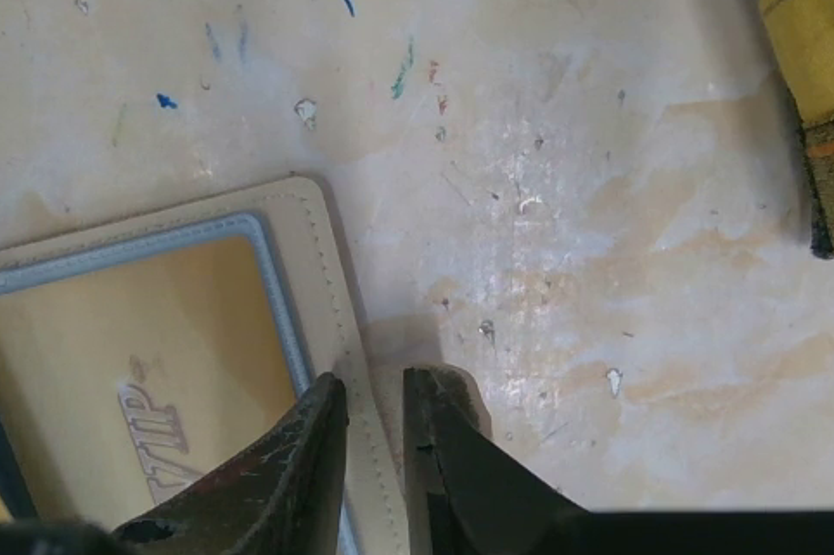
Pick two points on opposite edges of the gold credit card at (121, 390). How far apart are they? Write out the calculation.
True size: about 5.6 cm
Opposite edges: (4, 426), (280, 342)
Size in pixels = sqrt((280 - 4)^2 + (426 - 342)^2) = 288 px
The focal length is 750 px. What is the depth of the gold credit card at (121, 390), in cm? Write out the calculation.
Depth = focal length * true size / size in pixels = 750 * 5.6 / 288 = 14.6 cm
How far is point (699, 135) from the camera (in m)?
0.148
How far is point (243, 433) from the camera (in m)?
0.151
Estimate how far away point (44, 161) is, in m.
0.139
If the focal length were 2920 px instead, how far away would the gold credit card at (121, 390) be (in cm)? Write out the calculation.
Depth = focal length * true size / size in pixels = 2920 * 5.6 / 288 = 56.8 cm
